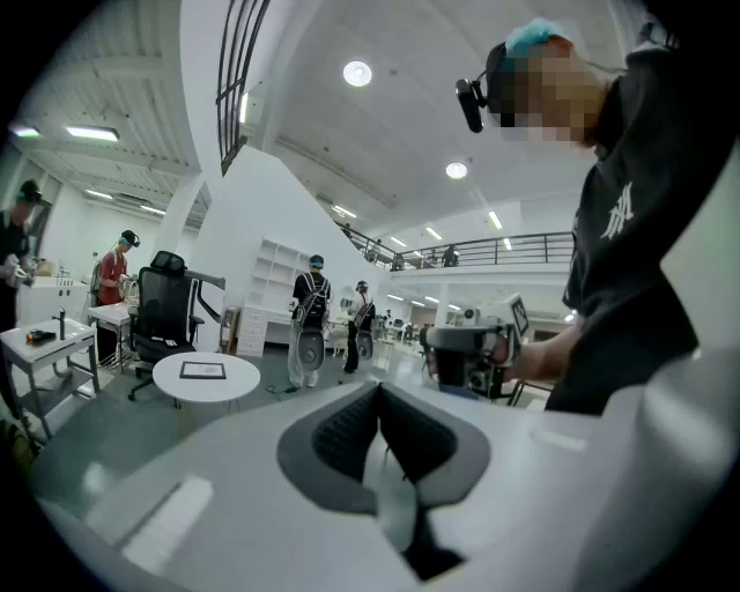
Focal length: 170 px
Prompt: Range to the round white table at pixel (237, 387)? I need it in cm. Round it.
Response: 57 centimeters.

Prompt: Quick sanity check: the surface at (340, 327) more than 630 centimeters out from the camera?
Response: No.

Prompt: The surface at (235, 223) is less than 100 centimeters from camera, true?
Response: No.

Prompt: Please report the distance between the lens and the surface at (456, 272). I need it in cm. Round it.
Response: 456 centimeters.

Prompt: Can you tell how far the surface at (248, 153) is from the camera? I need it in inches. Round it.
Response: 92 inches.

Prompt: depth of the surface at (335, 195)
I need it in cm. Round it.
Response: 628 centimeters.

